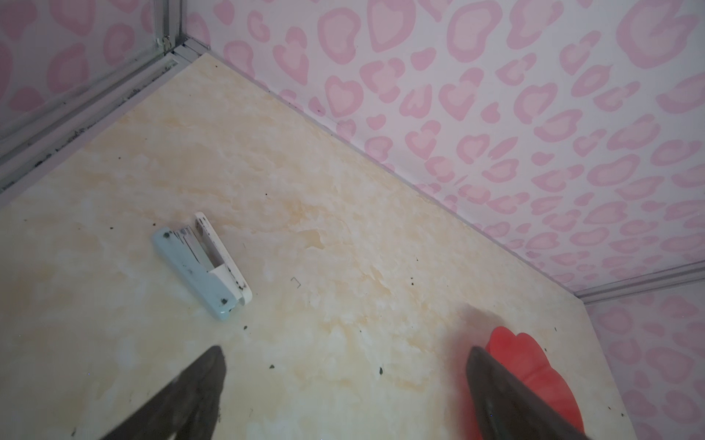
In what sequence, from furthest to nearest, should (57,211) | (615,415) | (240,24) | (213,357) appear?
1. (615,415)
2. (240,24)
3. (57,211)
4. (213,357)

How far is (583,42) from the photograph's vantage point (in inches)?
13.73

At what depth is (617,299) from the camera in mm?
708

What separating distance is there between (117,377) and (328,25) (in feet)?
1.54

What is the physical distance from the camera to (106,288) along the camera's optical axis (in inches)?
8.57

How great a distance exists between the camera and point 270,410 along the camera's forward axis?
0.24 m

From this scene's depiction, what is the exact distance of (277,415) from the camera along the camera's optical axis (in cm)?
23.9

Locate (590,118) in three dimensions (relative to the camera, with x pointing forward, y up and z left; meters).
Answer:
(0.416, 0.159, -0.416)

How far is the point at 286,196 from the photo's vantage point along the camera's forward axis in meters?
0.36

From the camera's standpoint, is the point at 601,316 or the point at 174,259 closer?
the point at 174,259

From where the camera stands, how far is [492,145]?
0.48 metres

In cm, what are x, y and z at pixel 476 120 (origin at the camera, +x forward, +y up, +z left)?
(44.9, 16.9, -24.2)

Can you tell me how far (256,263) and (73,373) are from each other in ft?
0.52

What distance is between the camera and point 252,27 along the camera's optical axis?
40.4 cm

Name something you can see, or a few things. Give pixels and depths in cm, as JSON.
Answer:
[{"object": "pale blue stapler", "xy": [202, 265], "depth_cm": 24.3}]

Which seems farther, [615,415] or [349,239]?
[615,415]

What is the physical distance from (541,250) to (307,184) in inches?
26.10

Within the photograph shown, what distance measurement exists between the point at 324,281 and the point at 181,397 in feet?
0.86
